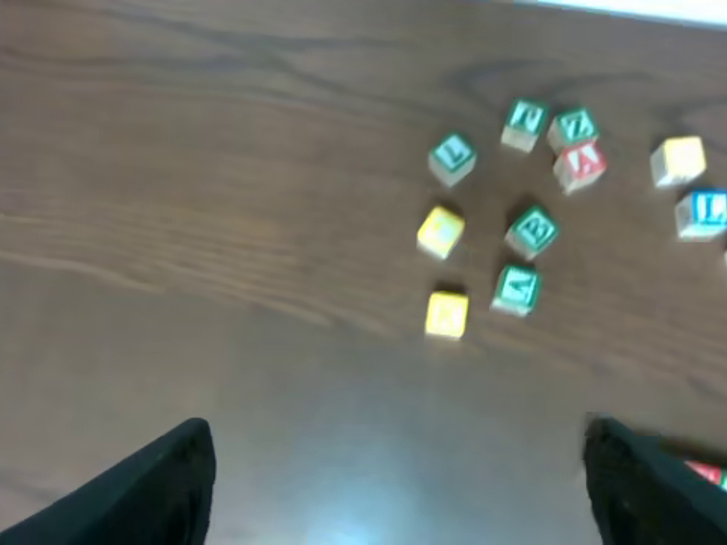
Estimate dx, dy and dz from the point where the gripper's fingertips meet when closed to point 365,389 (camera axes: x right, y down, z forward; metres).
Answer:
(-0.003, 0.066, 0.325)

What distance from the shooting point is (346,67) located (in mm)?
489

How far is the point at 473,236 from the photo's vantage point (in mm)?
435

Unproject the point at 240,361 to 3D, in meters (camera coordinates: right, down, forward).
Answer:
(-0.107, 0.078, 0.439)

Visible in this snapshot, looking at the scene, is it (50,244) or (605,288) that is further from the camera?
(50,244)

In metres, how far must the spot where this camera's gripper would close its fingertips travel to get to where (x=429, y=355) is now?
0.33

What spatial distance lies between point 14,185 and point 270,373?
0.33 meters

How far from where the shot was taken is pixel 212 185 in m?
0.48

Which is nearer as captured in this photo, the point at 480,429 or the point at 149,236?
the point at 480,429

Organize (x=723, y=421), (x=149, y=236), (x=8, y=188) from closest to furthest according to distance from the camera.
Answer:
1. (x=723, y=421)
2. (x=149, y=236)
3. (x=8, y=188)

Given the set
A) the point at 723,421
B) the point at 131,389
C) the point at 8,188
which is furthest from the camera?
the point at 8,188

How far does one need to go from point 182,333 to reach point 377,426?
0.633 feet

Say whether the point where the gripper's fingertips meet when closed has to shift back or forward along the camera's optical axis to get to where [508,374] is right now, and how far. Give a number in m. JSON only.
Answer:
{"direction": "forward", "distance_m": 0.311}

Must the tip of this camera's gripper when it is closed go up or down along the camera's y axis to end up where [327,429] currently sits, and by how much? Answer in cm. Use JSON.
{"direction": "down", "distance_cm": 9.8}

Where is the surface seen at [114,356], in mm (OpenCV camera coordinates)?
(-223, 76, 455)

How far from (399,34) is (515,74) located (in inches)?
4.86

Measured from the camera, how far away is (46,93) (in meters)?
0.53

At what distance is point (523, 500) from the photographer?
15.15 inches

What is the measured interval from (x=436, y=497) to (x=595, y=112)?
0.37m

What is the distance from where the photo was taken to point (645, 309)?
0.40 metres

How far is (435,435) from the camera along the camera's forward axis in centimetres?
40.4

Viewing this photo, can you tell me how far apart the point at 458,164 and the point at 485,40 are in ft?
0.50

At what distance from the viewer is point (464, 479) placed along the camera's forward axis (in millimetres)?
394

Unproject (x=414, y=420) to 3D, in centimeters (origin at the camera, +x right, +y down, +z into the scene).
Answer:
(4.3, 12.3, 40.9)

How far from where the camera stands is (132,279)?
0.47m

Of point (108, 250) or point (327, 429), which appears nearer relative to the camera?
point (327, 429)

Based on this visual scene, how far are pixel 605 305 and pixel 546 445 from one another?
12.9cm
